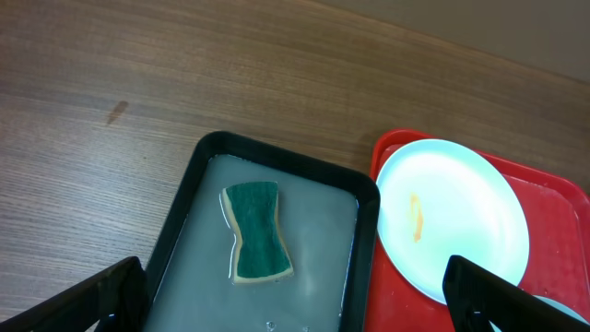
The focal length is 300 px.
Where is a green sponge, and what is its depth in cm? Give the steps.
Pixel: (261, 263)
Opposite edges: (245, 183), (264, 280)
Apparent span = sqrt((264 - 245)**2 + (280 - 183)**2) = 99 px
True span ~ 9.1 cm
Distance from the camera = focal length * true span / apparent span = 300 * 9.1 / 99 = 27.6 cm
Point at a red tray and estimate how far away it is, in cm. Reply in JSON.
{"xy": [402, 310], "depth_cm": 30.0}
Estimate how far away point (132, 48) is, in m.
0.360
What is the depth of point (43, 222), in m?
0.273
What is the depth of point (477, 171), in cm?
36.3
